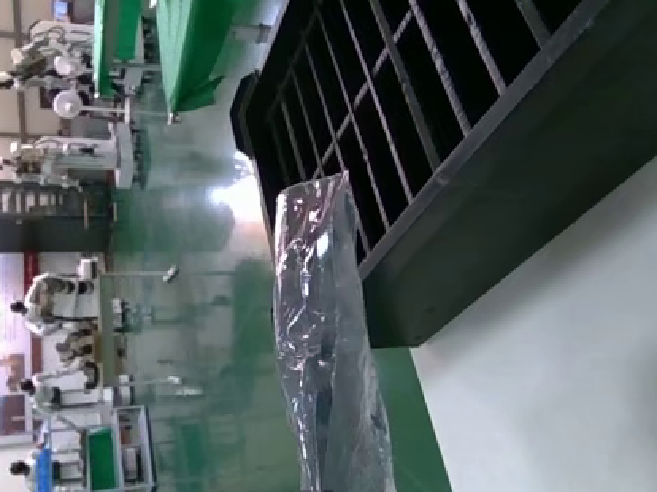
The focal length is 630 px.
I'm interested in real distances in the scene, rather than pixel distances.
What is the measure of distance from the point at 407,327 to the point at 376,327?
38 mm

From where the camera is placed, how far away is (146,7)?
5.164 meters

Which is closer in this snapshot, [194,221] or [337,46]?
[337,46]

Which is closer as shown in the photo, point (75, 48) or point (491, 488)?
point (491, 488)

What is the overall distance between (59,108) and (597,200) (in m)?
6.597

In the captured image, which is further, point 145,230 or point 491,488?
point 145,230

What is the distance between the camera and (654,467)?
43.3cm

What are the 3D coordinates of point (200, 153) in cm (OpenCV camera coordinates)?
(-96.3, -69.4, 469.1)

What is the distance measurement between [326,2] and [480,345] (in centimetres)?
36.3

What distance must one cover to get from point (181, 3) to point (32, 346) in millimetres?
6965

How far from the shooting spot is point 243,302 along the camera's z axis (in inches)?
153.61

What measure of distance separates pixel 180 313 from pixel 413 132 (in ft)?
16.303

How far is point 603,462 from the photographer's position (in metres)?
0.470

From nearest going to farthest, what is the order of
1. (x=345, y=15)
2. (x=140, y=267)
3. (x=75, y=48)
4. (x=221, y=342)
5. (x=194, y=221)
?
(x=345, y=15)
(x=221, y=342)
(x=194, y=221)
(x=75, y=48)
(x=140, y=267)

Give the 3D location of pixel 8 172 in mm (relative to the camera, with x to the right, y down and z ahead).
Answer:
(-4104, -949, 7810)

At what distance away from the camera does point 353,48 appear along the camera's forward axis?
599mm

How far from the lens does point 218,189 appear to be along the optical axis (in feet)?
14.206

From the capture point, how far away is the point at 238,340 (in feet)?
13.009

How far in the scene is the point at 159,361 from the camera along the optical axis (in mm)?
5936

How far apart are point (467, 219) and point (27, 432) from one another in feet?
26.066

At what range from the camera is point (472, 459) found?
23.74 inches

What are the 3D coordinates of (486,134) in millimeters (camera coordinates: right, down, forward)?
(94, -66, 381)

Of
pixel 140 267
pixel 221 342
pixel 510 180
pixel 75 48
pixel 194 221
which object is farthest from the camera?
pixel 140 267
